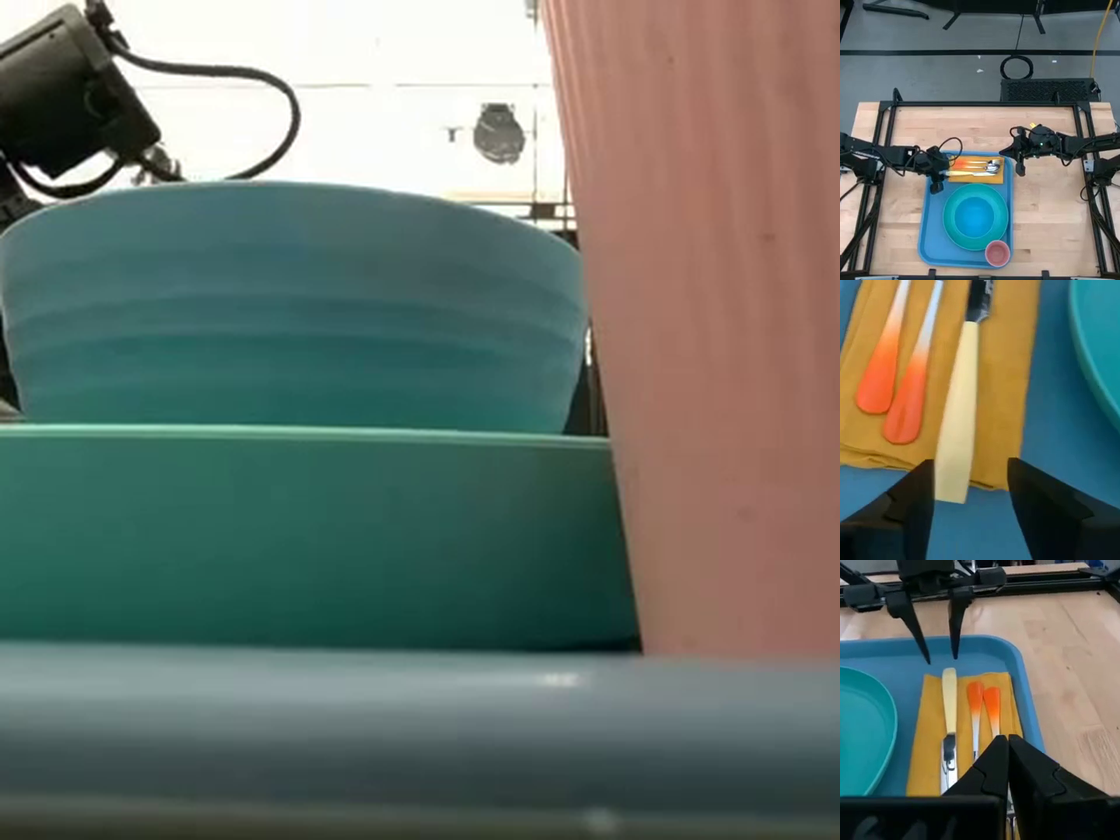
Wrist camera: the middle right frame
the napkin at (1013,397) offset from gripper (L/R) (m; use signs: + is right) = +0.030
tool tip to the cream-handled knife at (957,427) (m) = 0.034
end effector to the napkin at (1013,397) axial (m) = 0.048
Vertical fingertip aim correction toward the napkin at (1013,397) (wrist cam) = up
